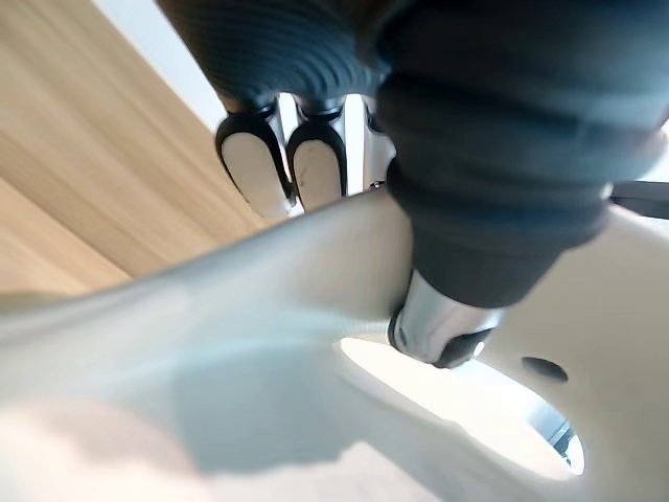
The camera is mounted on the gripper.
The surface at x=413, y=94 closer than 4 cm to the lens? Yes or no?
no
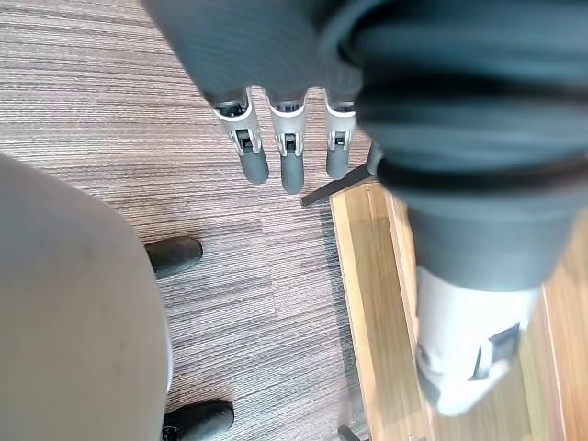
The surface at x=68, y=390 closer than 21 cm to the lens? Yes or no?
yes
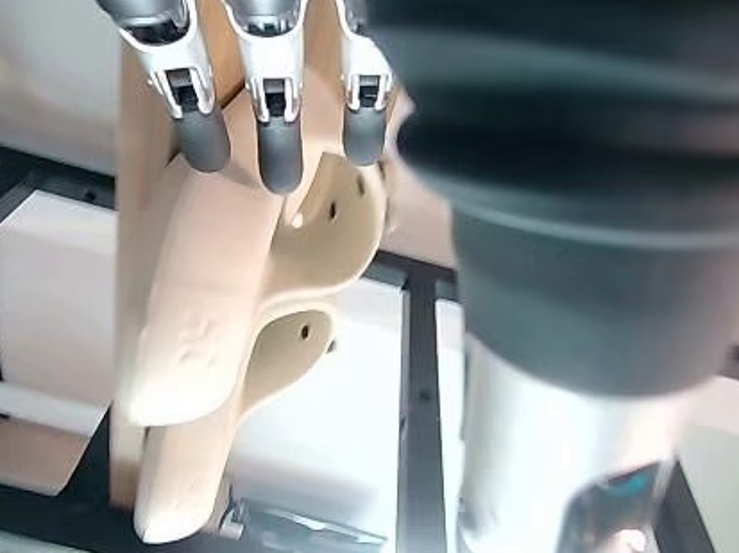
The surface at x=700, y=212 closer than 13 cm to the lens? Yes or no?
yes
